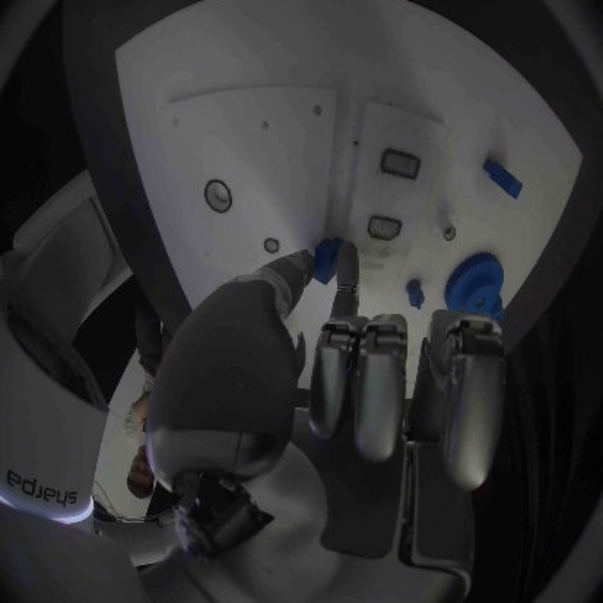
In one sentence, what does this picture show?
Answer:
It shows a robotic hand gripping a small blue piece above a light-coloured table with other blue parts on it.
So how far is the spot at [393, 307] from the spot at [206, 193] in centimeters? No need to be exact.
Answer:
About 18 cm
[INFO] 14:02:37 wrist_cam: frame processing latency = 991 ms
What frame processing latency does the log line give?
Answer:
The log line gives a frame processing latency of 991 ms.
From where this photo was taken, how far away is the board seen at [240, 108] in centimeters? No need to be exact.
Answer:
About 9 cm
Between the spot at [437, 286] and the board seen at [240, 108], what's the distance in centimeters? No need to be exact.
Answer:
About 19 cm
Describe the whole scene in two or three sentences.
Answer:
A robotic hand with metallic fingers reaches over a pale work surface and holds a small blue piece between its fingertips. Other blue parts, including a gear, lie on the surface, along with flat panels that have round and rectangular holes or outlines. The picture is dim, and a pale robot part with lettering on it is visible at the left.
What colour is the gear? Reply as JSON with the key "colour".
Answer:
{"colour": "blue"}
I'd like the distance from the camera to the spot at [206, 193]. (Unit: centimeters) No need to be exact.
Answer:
About 13 cm
